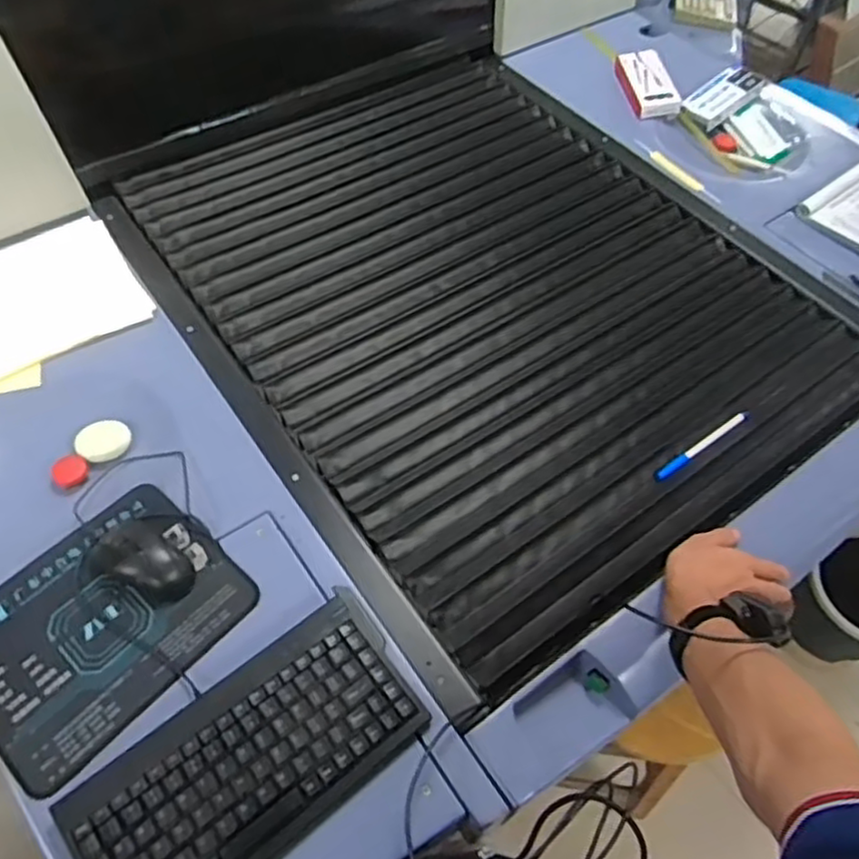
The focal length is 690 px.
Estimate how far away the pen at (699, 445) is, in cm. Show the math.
Edges: (655, 479), (747, 412)
Physical size across the line of sight ~ 14.2 cm
Size in pixels = sqrt((747 - 655)**2 + (479 - 412)**2) = 114 px
Distance = focal length * physical size / size in pixels = 690 * 14.2 / 114 = 85.9 cm
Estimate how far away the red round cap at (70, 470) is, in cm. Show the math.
Edges: (50, 471), (89, 471)
Physical size across the line of sight ~ 4.6 cm
Size in pixels = 89 - 50 = 39 px
Distance = focal length * physical size / size in pixels = 690 * 4.6 / 39 = 81.4 cm
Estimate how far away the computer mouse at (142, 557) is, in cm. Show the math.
Edges: (97, 540), (194, 584)
Physical size across the line of sight ~ 10.8 cm
Size in pixels = sqrt((194 - 97)**2 + (584 - 540)**2) = 107 px
Distance = focal length * physical size / size in pixels = 690 * 10.8 / 107 = 69.6 cm
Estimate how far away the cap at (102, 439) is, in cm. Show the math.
Edges: (73, 441), (132, 441)
Physical size across the line of sight ~ 7.1 cm
Size in pixels = 132 - 73 = 59 px
Distance = focal length * physical size / size in pixels = 690 * 7.1 / 59 = 83.0 cm
